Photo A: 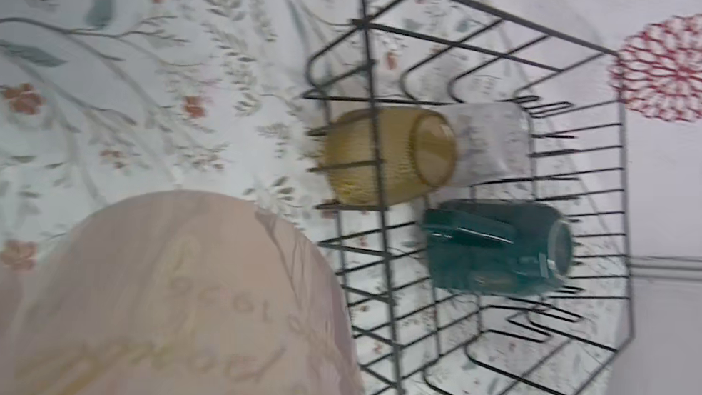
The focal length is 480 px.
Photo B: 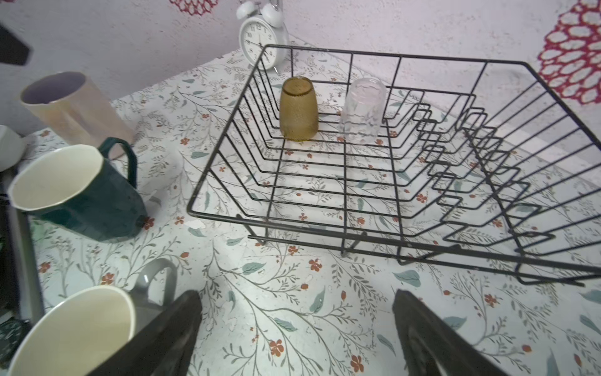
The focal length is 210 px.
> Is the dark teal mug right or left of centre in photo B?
Left
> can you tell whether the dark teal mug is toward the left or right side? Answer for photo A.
Right
